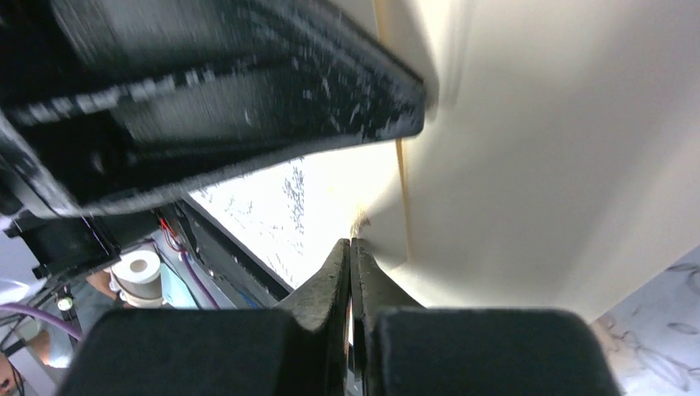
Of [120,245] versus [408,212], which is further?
[120,245]

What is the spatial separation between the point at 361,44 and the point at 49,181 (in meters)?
0.07

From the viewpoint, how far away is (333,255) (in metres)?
0.12

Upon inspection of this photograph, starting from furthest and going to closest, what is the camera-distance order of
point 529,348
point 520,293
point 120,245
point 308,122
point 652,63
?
point 120,245, point 520,293, point 308,122, point 652,63, point 529,348

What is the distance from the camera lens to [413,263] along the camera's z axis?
0.13 meters

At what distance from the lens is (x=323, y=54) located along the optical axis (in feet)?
0.24

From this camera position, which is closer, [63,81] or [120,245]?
[63,81]

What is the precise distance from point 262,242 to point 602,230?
0.21 meters

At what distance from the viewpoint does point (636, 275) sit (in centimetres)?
7.7

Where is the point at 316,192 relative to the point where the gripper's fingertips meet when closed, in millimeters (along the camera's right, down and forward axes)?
(-15, -22, 9)

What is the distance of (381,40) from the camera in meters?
0.09

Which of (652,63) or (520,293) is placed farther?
(520,293)

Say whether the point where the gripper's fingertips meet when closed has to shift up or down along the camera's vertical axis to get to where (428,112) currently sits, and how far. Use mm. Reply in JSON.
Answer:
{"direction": "up", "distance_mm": 42}

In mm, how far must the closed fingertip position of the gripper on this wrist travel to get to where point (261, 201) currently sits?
85

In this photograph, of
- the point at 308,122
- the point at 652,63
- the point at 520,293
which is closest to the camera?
the point at 652,63

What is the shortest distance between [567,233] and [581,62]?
0.04 metres

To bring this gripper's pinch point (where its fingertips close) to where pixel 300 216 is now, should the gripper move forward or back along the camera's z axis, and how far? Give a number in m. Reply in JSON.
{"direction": "forward", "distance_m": 0.034}

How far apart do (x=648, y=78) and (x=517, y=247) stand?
0.05 metres

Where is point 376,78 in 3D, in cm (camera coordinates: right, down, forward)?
(0.5, -2.7, 7.7)

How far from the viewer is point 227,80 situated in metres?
0.07

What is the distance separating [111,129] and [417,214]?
0.09 meters

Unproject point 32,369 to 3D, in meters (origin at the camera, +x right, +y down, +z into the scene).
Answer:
(-0.615, 0.321, 0.679)

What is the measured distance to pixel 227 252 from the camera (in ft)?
1.11

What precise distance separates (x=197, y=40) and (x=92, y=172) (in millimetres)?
35

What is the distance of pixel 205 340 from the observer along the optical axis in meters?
0.03

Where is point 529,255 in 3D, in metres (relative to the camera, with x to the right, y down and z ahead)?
(0.047, 0.014, 0.094)

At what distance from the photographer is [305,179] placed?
0.526 ft
